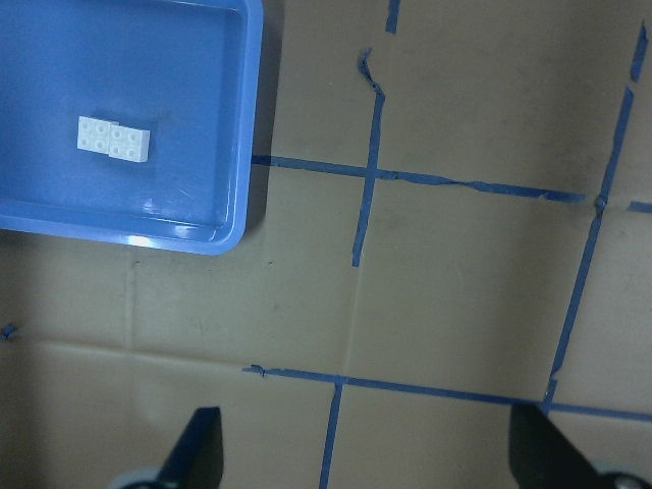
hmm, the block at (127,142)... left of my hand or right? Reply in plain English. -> For alignment with the block at (127,142), the direction of travel is left.
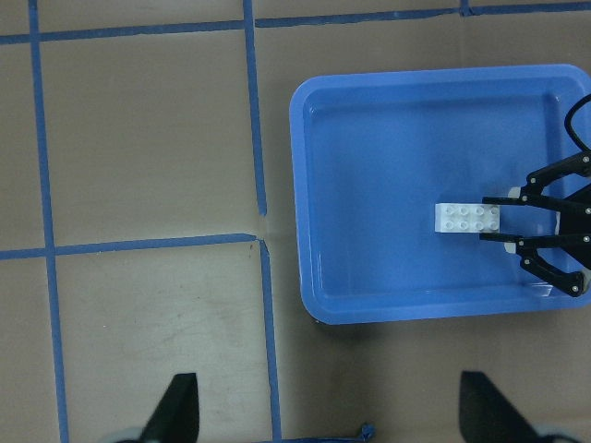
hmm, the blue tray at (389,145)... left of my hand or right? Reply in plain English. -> For alignment with the blue tray at (389,145), the direction of travel is right.
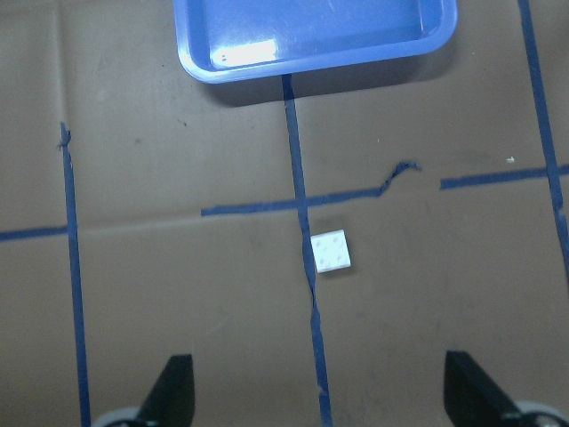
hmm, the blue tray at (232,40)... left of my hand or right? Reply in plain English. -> For alignment with the blue tray at (232,40), the direction of travel is left.
